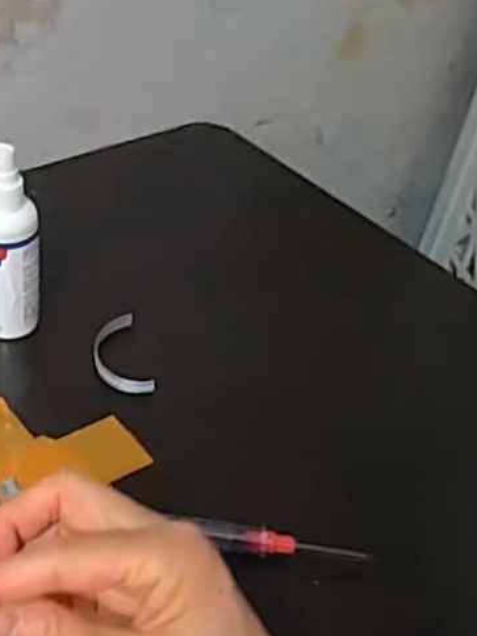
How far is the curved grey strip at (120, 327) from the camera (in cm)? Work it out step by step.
Edge pixels: (119, 315), (145, 396)
Actual size ≈ 5.5 cm
Size in pixels = √((145 - 119)² + (396 - 315)²) = 85 px
Focal length ≈ 840 px
Distance from the camera = focal length · actual size / size in pixels = 840 · 5.5 / 85 = 54.4 cm
